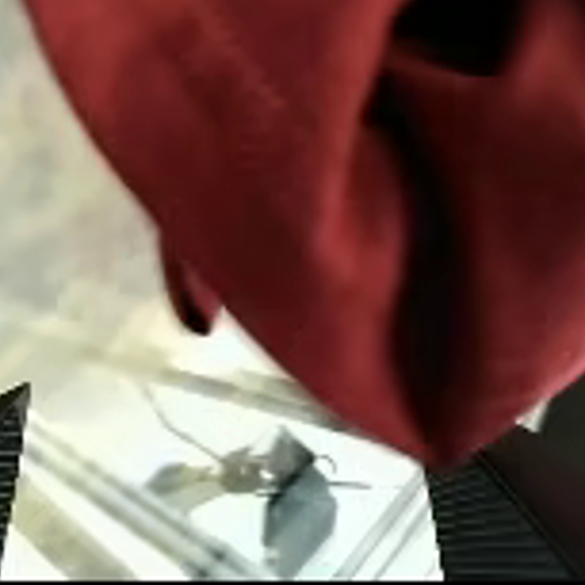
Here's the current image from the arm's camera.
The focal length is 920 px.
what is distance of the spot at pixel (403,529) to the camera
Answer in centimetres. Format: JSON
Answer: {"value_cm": 53.6}
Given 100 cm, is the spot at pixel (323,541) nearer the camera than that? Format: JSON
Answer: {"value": true}
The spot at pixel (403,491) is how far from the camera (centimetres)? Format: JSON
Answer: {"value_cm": 51.1}
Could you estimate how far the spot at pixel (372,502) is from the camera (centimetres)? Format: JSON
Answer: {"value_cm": 48.0}
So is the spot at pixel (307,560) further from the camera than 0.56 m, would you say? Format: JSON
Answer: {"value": false}
